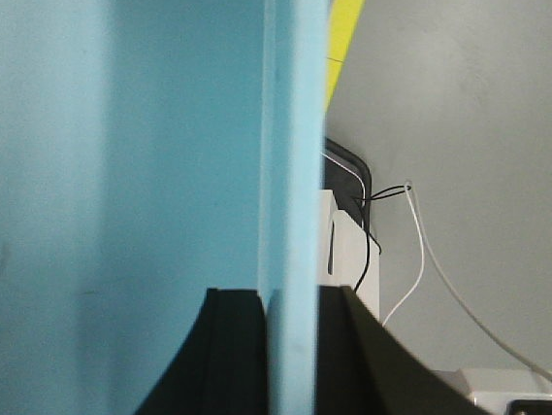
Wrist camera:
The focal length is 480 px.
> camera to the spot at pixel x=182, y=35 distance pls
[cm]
16.2 centimeters.
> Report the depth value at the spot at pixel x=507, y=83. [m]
0.959 meters.
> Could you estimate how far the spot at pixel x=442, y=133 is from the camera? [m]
0.975 meters.
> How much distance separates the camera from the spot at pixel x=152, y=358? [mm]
197 millimeters.
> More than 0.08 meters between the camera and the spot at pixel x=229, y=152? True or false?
True.
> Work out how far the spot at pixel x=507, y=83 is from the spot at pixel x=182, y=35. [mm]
957 millimeters.
